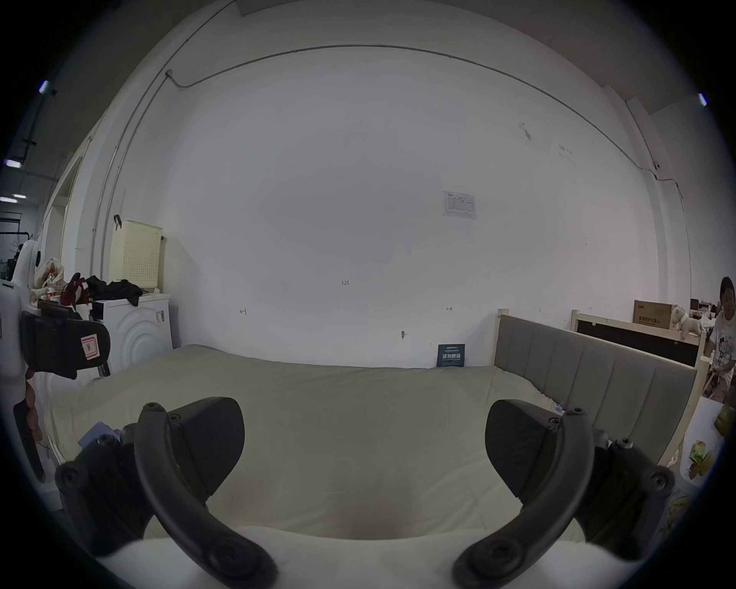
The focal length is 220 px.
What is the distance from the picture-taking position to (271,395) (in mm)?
748

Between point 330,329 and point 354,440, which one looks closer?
point 354,440

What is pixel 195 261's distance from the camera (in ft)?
3.884

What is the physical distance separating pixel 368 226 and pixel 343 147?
21.94 inches

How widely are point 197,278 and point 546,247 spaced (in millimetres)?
2446

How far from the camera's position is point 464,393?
0.813m

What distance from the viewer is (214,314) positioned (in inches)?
47.25

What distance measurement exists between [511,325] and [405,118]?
1.457 meters

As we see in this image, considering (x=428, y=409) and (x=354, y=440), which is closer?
(x=354, y=440)

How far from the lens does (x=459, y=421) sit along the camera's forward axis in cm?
61.6

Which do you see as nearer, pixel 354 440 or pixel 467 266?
pixel 354 440

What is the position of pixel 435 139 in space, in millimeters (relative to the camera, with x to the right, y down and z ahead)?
(441, -1027, 1154)

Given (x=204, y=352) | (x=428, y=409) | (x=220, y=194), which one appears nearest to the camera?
(x=428, y=409)

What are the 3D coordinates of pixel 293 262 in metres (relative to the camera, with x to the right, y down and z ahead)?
(-0.431, -0.184, 1.191)

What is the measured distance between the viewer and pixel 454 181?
1.175 metres

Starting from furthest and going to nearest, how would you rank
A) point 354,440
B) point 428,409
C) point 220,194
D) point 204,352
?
point 220,194 → point 204,352 → point 428,409 → point 354,440

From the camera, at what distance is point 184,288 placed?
1191 millimetres

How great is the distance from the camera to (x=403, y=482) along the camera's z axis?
0.384 metres

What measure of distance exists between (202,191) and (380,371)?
5.581 feet

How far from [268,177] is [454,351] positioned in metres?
1.588

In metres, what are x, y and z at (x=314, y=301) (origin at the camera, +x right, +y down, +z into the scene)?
(-0.300, 0.035, 1.200)

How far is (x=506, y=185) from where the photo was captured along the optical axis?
3.856 ft

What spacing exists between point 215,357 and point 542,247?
2226mm
